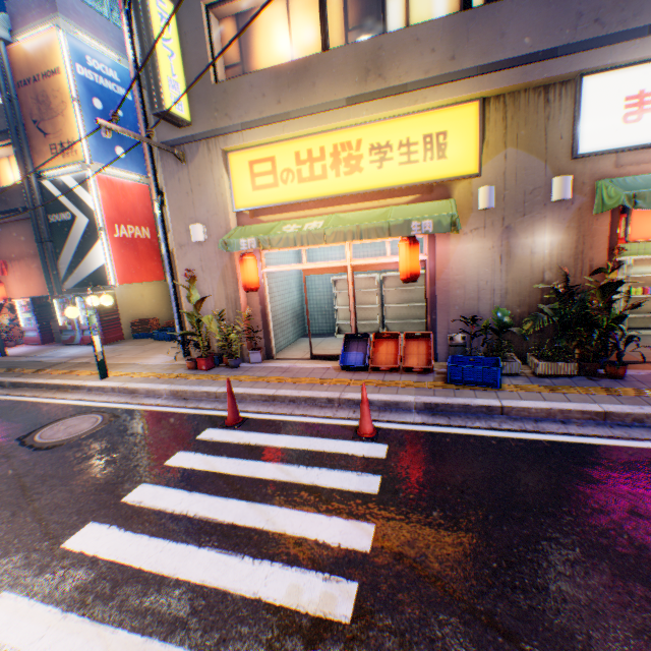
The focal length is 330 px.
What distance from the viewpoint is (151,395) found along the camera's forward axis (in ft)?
24.9

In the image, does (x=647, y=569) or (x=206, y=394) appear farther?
(x=206, y=394)

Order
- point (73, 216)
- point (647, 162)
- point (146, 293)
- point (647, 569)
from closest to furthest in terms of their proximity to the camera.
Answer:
1. point (647, 569)
2. point (647, 162)
3. point (73, 216)
4. point (146, 293)

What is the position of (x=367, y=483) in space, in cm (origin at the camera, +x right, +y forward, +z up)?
(52, 404, -196)

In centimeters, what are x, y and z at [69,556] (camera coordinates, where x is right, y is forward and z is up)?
(-262, 333, -237)

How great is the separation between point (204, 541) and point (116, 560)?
846 mm

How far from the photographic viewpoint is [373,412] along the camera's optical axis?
5852 mm

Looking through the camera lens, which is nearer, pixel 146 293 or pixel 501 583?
pixel 501 583

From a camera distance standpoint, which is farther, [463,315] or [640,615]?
[463,315]

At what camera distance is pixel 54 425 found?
6.46 meters

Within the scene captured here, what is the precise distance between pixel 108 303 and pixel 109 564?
6.81m

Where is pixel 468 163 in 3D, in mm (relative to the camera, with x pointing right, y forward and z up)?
(2844, 6477, 3228)

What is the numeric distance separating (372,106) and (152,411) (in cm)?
775

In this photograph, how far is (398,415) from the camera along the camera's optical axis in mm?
5668

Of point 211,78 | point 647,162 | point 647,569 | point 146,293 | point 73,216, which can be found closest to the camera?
point 647,569

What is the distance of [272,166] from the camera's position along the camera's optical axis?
7.67 meters

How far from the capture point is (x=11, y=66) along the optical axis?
40.9 feet

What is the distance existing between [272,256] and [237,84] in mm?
4048

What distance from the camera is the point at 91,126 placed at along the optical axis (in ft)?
40.4

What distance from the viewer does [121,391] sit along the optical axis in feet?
25.8

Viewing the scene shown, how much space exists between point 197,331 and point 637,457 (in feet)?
30.1

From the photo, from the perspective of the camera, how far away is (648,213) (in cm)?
590

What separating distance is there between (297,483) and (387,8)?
9.13m
